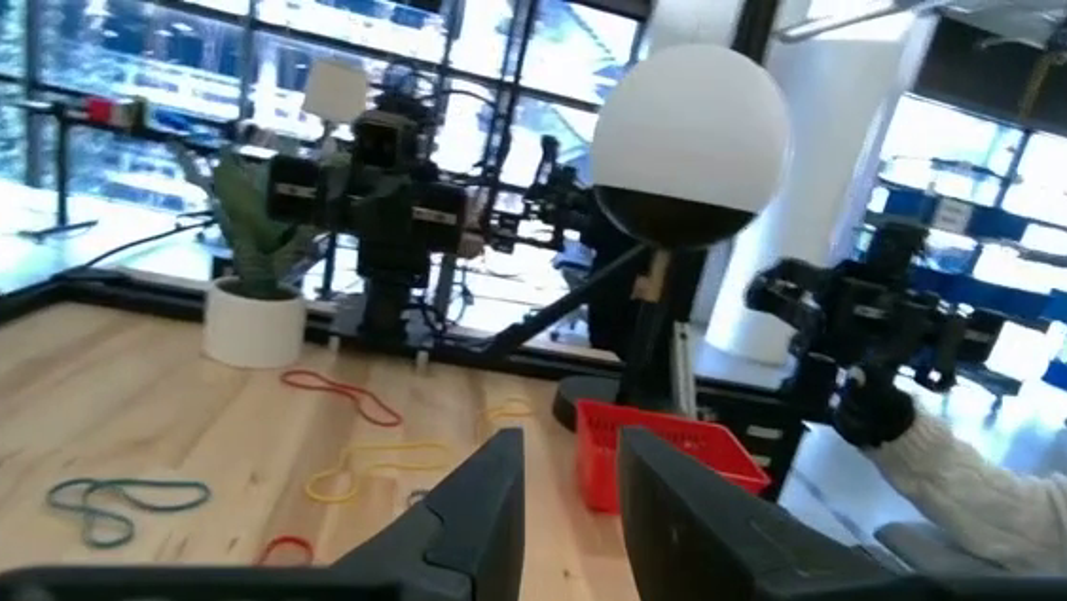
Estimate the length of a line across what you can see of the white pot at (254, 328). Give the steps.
Actual size ≈ 9.9 cm
Opposite edges: (205, 318), (304, 331)
Apparent size = √((304 - 205)² + (331 - 318)²) = 100 px
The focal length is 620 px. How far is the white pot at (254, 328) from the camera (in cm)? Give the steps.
Depth = focal length × actual size / apparent size = 620 × 9.9 / 100 = 61.4 cm
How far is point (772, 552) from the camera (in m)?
0.06
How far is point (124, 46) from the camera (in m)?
3.46
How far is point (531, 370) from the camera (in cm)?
80.6
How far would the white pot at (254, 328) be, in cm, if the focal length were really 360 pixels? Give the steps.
Depth = focal length × actual size / apparent size = 360 × 9.9 / 100 = 35.6 cm
